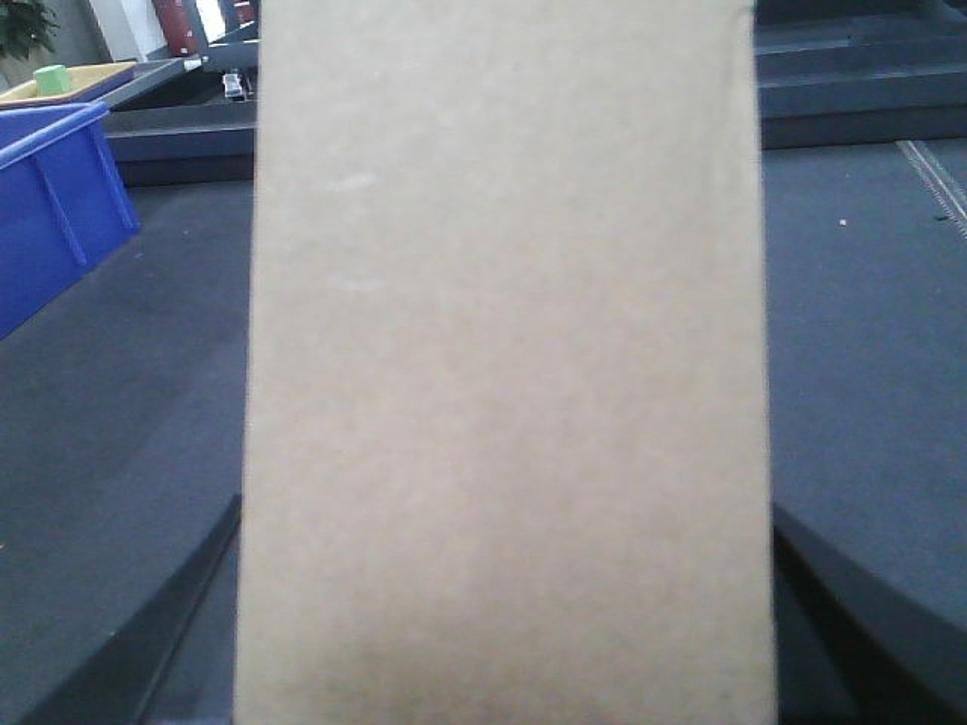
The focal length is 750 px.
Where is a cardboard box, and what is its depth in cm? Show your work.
Position in the image: (506, 379)
Endpoints: (250, 362), (766, 362)
Apparent size = 766 − 250 = 516 px
Actual size ≈ 5.5 cm
Depth = focal length × actual size ÷ apparent size = 750 × 5.5 ÷ 516 = 8.0 cm
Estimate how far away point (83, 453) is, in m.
0.652
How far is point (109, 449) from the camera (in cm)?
64.8
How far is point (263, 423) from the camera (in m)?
0.083
